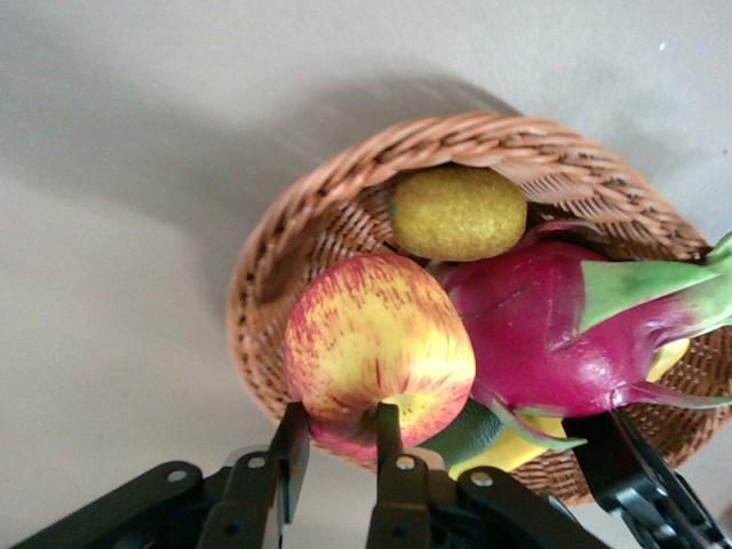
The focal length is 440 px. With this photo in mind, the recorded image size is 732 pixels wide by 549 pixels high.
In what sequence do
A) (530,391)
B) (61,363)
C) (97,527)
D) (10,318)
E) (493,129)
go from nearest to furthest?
(97,527)
(493,129)
(530,391)
(10,318)
(61,363)

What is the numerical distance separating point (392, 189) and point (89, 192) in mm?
174

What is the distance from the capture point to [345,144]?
248 mm

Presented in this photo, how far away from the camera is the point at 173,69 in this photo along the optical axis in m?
0.222

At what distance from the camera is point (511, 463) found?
26.1 cm

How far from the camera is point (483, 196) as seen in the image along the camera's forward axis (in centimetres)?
19.4

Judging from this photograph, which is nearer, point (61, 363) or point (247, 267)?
point (247, 267)

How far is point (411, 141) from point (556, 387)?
0.408 ft

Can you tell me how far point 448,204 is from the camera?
0.193m

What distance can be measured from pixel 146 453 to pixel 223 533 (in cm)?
34.5

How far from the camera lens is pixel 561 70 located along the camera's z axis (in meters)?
0.234

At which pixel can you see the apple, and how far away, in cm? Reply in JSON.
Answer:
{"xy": [376, 353], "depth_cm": 14.1}

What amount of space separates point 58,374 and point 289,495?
0.282m

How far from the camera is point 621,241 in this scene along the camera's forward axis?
0.227 metres

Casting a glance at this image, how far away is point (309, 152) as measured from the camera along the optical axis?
24.9 centimetres

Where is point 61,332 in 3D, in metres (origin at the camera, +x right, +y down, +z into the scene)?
(-0.212, 0.036, 0.302)

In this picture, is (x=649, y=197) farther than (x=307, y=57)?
No

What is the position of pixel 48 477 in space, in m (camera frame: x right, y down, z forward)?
(-0.278, 0.172, 0.381)
